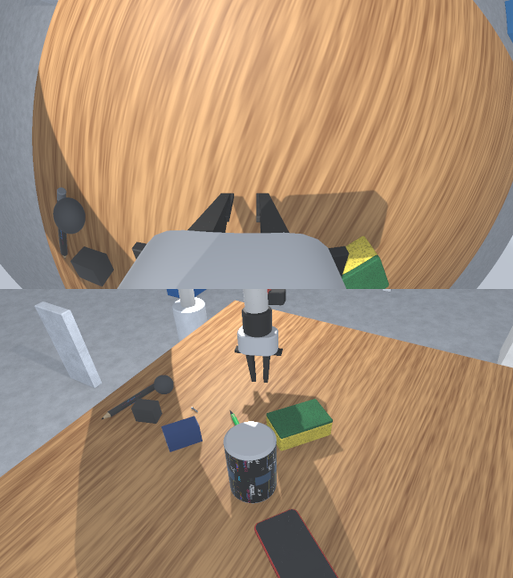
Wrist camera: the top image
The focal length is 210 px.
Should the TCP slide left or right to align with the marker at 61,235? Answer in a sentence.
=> From the hand's current position, the marker at 61,235 is to the left.
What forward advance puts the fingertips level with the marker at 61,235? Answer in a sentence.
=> Moving straight along its axis, the tool tip reaches the level of the marker at 61,235 after 0.006 m.
